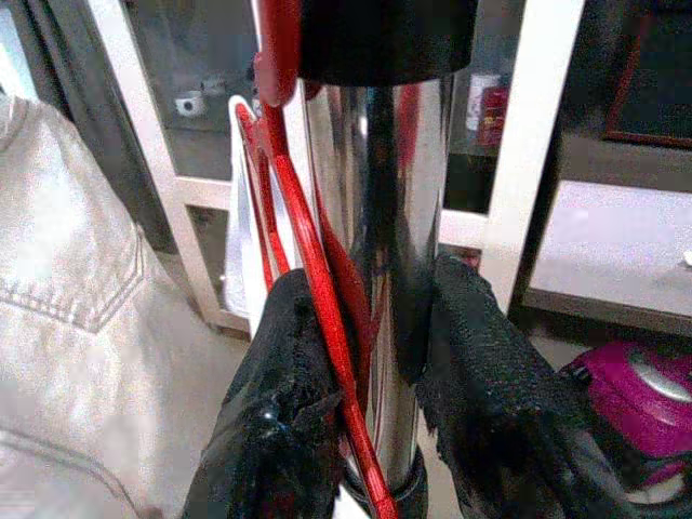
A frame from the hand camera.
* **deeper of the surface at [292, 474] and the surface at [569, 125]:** The surface at [569, 125]
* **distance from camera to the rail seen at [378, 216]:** 2.6 inches
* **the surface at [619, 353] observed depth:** 32.1 inches
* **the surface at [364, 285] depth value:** 2.8 inches
